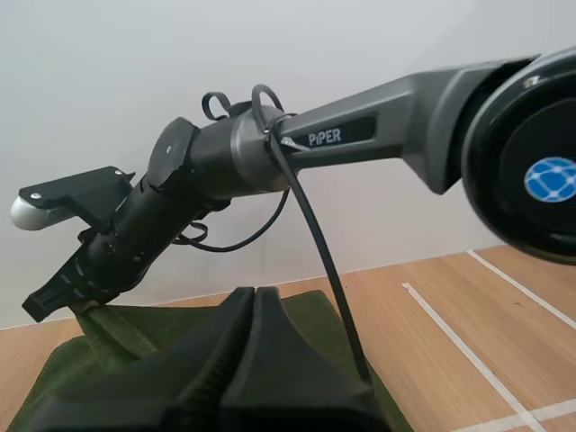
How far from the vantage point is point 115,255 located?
12.17 inches

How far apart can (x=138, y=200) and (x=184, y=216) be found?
0.040 meters

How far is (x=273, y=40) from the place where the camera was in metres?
0.426

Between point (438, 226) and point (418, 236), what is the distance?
3.9cm

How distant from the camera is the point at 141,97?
1.378ft

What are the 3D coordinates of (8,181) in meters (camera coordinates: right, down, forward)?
(-0.352, -0.040, 0.427)

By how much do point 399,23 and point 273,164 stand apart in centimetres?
34.3

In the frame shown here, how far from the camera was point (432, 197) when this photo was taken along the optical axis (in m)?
0.577

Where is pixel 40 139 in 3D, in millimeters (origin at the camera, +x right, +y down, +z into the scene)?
(-304, -89, 415)

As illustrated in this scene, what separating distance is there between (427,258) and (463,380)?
267mm

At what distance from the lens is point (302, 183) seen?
516mm

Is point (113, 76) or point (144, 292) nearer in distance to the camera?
point (113, 76)

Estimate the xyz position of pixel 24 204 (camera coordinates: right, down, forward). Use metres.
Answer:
(-0.218, -0.007, 0.280)

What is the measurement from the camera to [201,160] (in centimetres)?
25.3

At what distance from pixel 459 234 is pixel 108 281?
557mm

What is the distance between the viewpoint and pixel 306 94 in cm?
46.3

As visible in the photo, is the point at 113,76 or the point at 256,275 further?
the point at 256,275

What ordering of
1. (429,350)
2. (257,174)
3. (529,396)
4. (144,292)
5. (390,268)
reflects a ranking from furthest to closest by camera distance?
(390,268), (144,292), (429,350), (529,396), (257,174)

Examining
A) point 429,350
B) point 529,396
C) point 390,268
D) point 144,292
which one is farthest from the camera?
point 390,268

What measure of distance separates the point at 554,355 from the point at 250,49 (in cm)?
52.0

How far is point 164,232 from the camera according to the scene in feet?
0.977

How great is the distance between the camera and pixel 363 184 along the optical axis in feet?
1.767

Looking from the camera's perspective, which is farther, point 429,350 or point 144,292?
point 144,292
